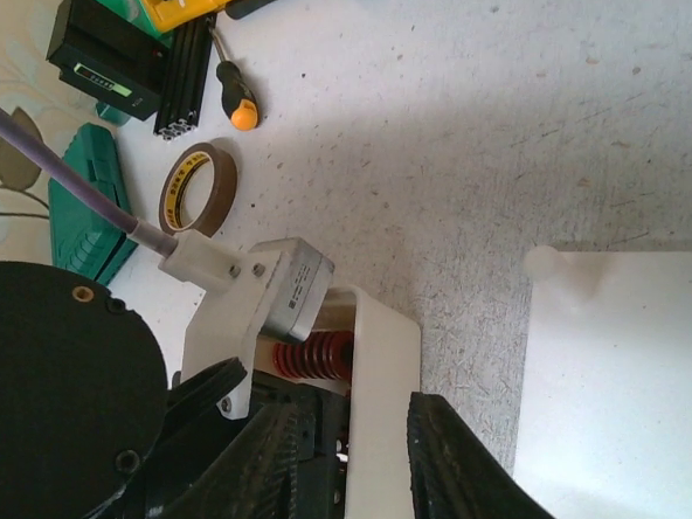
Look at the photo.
What's the depth of the spot at pixel (188, 127) in this frame?
a: 101.0 cm
b: 49.4 cm
b

Along the viewing direction, how far away is the spot at pixel (596, 472)?
a: 82.0 cm
b: 171.5 cm
c: 39.2 cm
d: 18.7 cm
d

50 cm: is the spot at pixel (421, 258) farther than that from the camera?
a: Yes
b: No
b

